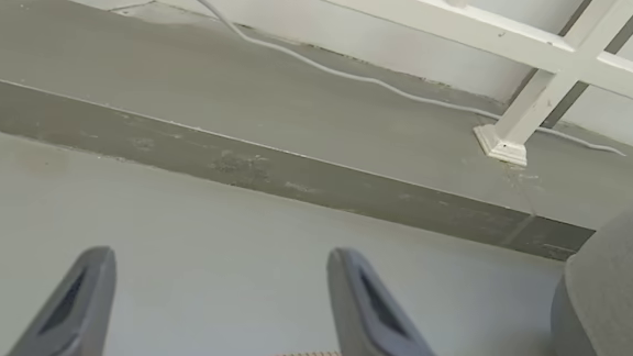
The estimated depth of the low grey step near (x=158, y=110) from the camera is 665 mm.
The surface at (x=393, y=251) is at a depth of 766 mm.
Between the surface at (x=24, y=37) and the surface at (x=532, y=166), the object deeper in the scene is the surface at (x=532, y=166).
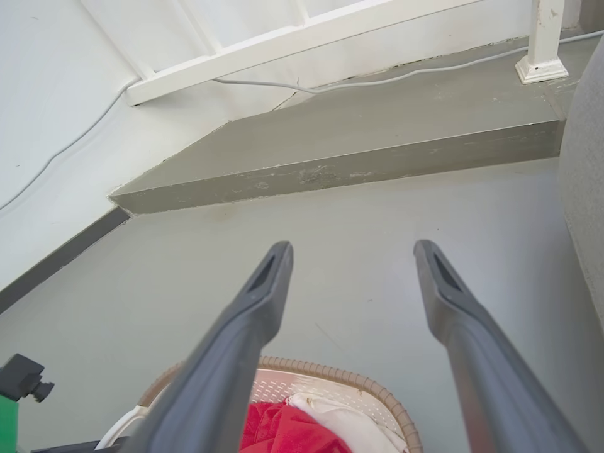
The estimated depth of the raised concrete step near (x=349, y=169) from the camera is 592 mm.
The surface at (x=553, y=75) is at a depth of 466 mm.
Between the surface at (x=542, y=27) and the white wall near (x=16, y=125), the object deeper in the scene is the white wall near (x=16, y=125).
